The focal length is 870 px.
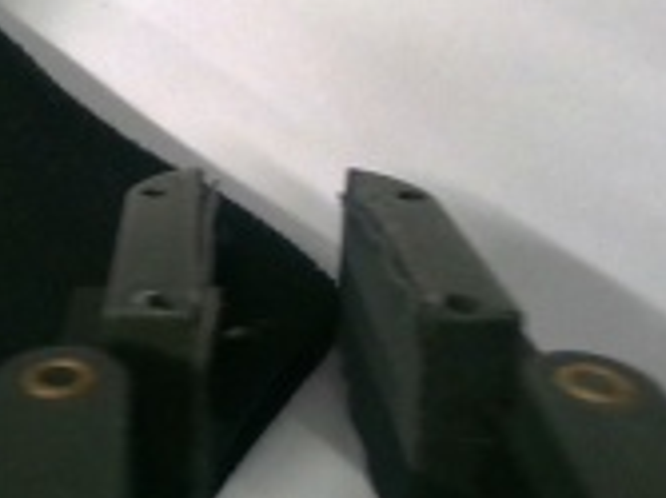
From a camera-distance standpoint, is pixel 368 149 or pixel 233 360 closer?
pixel 233 360

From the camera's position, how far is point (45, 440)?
0.06 metres

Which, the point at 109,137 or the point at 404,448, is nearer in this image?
the point at 404,448

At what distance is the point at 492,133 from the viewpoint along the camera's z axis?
0.419 ft

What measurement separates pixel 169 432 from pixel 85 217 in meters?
0.04

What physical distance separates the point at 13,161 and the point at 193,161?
1.38 inches

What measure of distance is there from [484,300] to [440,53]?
0.219ft

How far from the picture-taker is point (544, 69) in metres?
0.13

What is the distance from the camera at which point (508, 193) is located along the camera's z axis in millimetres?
124

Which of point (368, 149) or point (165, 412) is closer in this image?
point (165, 412)

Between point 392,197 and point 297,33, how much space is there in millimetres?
55

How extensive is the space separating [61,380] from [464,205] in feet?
0.23

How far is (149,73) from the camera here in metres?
0.14

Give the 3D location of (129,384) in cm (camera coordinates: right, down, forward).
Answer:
(-1.6, 1.1, 6.7)

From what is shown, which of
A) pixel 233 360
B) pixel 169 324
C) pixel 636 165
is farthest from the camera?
pixel 636 165

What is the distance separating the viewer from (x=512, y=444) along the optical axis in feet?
0.24

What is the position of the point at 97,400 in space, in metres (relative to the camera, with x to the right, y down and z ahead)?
(-0.018, 0.011, 0.065)

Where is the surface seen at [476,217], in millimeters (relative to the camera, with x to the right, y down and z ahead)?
(19, -5, 124)

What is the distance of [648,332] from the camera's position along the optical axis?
116 millimetres

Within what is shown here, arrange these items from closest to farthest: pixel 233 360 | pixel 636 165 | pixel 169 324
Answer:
pixel 169 324 → pixel 233 360 → pixel 636 165

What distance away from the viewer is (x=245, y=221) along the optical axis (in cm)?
10.0

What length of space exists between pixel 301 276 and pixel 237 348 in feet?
0.03

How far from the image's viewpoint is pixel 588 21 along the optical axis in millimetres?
131
